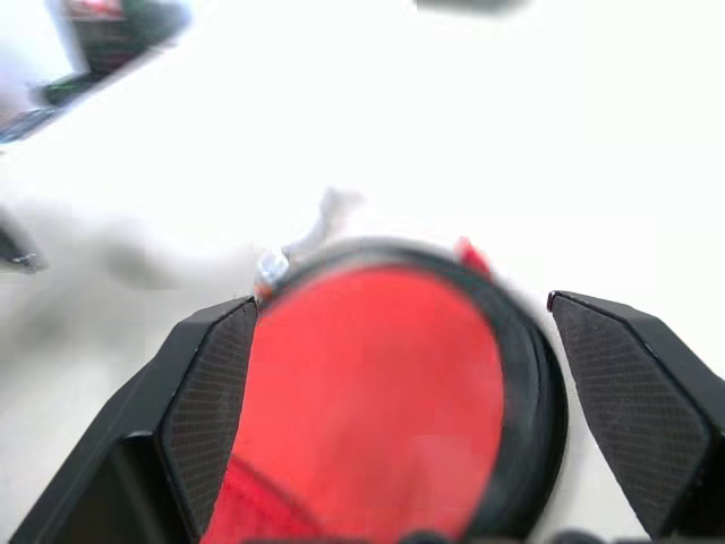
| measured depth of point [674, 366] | 65 mm |
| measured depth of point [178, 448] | 61 mm |
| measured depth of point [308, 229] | 340 mm |
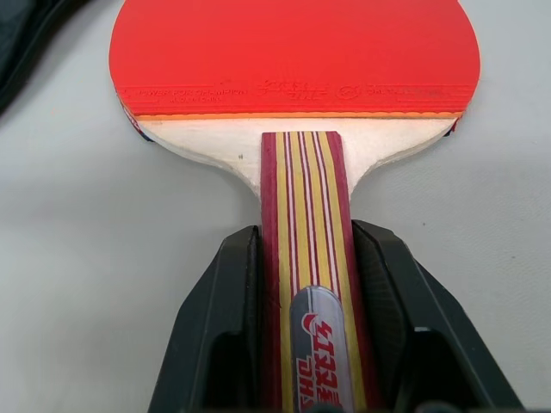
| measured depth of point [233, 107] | 108 mm |
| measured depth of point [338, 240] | 84 mm |
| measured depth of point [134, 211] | 109 mm |
